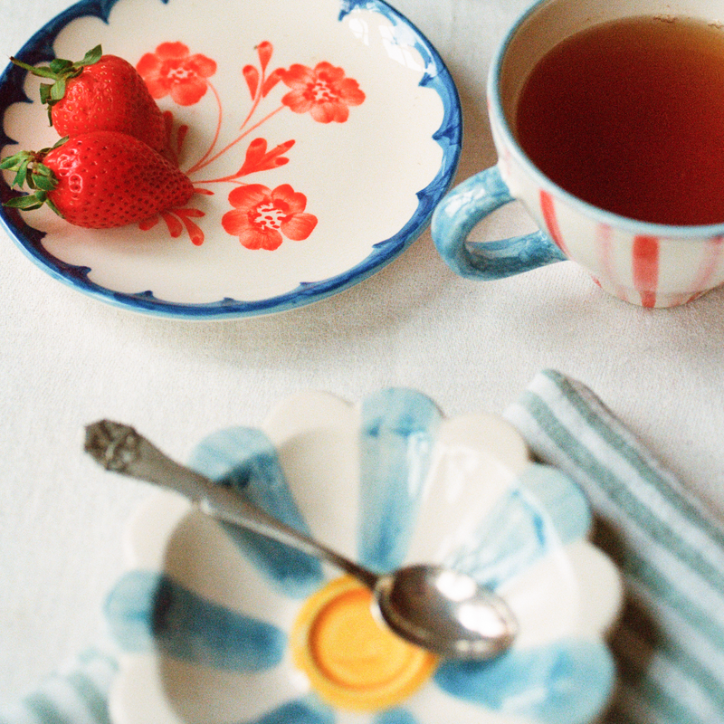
the silver spoon at (396,594) ↔ the red strawberry at (100,98) distance: 19.7 cm.
camera-to-silver spoon distance: 30.6 cm.
the red strawberry at (100,98) z distance from camera: 40.4 cm.
the point at (547,482)-the point at (73,121) closer to camera: The point at (547,482).
